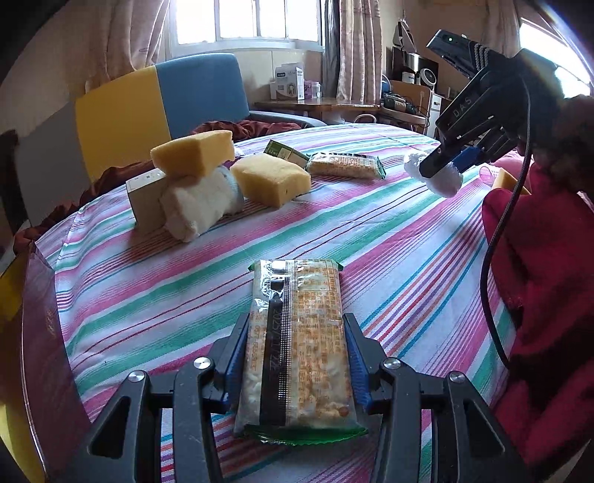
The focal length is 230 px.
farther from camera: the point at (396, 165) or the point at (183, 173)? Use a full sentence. Of the point at (396, 165) and the point at (183, 173), the camera is farther from the point at (396, 165).
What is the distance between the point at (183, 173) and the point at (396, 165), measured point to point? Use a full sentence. The distance separating the point at (183, 173) and the point at (396, 165) is roughly 31.7 cm.
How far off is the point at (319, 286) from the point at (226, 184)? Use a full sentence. The vector from the point at (226, 184) to the point at (319, 286) has a length of 13.6 cm.
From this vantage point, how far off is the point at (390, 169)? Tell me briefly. The point at (390, 169) sits 31.4 cm from the camera.
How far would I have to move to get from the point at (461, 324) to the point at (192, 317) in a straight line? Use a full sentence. The real-world distance between the point at (461, 324) and the point at (192, 317) is approximately 17.9 cm.
